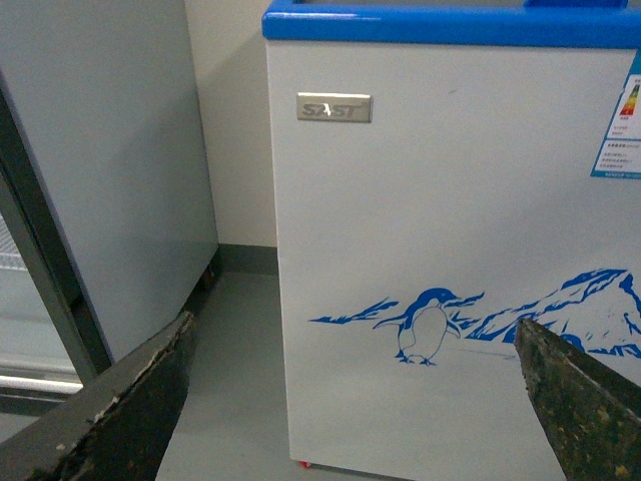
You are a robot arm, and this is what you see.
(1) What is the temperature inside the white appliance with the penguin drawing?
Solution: Can't tell from the photo
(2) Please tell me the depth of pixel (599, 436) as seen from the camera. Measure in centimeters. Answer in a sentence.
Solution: The camera depth at pixel (599, 436) is 7.5 cm.
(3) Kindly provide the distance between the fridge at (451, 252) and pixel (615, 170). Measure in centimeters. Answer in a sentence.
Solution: A string stretched from the fridge at (451, 252) to pixel (615, 170) would measure 16.6 cm.
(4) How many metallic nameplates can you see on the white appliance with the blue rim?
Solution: One nameplate
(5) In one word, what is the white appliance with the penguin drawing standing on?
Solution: Floor
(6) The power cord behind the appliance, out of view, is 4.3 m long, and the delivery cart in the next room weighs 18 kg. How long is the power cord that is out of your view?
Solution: The power cord is 4.3 m long.
